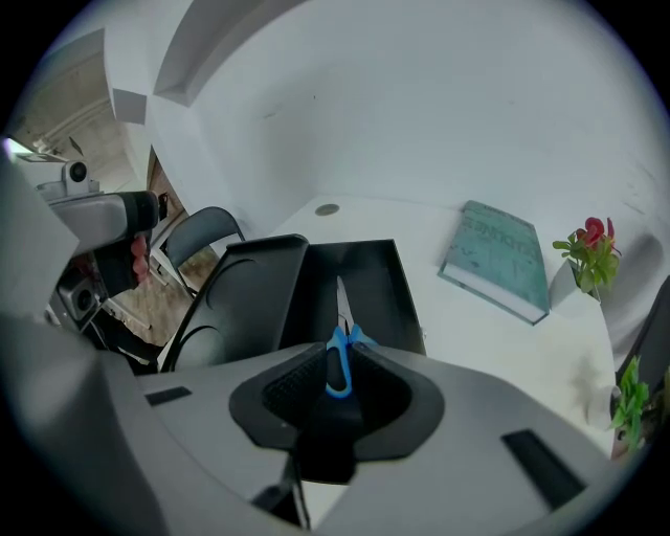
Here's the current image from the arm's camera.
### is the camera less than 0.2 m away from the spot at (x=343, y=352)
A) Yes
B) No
A

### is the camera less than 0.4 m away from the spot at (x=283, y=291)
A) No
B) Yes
B

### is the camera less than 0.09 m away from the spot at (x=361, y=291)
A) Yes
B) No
B

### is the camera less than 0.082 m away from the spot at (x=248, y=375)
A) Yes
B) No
A

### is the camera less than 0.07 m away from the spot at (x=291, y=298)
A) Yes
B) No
B

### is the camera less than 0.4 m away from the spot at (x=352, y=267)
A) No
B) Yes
B

